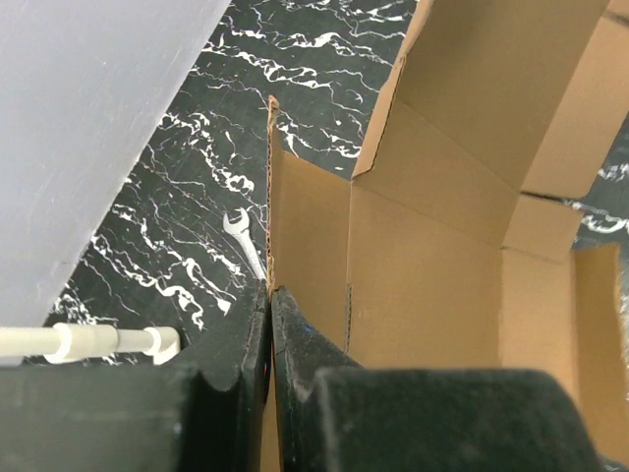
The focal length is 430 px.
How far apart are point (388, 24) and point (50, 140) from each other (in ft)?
1.467

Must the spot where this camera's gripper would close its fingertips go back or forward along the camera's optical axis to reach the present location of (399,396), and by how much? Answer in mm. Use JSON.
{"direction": "back", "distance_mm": 116}

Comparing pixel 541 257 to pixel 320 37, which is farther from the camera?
pixel 320 37

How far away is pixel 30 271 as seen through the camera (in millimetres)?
569

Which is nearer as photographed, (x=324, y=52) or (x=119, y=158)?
(x=324, y=52)

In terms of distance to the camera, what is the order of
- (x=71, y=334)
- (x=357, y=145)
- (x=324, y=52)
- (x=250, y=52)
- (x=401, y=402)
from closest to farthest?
(x=401, y=402), (x=71, y=334), (x=357, y=145), (x=324, y=52), (x=250, y=52)

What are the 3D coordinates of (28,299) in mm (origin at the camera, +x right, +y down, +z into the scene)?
(-422, 94, 588)

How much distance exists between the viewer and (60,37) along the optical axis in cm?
45.8

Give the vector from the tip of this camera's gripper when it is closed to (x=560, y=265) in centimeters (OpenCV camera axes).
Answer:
(23.7, 0.7, 25.3)

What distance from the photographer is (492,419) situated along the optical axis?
0.106 ft

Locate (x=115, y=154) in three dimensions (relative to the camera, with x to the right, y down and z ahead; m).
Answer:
(-0.289, -0.118, 0.593)

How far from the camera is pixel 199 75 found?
2.019 feet

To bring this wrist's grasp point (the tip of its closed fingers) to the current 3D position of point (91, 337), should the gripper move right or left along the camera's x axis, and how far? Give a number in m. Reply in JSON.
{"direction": "left", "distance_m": 0.207}

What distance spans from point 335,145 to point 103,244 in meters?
0.375

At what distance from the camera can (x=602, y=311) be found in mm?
388

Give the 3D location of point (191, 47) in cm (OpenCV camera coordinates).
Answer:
(-18.2, -27.8, 61.3)

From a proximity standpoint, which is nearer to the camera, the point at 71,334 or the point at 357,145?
the point at 71,334

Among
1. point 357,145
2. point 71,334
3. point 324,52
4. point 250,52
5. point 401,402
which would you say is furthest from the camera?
point 250,52

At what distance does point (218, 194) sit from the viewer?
0.566m

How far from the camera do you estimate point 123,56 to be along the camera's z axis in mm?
533

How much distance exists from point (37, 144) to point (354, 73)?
40.3 cm

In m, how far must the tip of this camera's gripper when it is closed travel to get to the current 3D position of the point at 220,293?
0.407

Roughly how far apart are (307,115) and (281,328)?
0.483m

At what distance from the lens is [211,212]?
565 millimetres

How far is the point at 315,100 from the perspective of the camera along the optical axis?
0.548m

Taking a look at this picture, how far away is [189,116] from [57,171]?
19.6cm

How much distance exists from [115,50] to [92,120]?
0.094m
